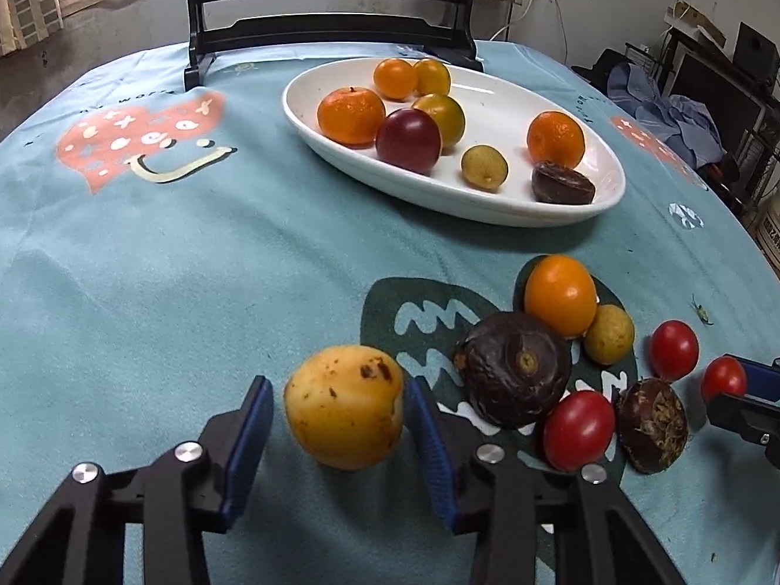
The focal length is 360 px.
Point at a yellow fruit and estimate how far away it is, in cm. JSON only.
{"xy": [343, 397], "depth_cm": 9.4}
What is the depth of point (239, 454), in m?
0.079
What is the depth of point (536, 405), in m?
0.107
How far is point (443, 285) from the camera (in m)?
0.155
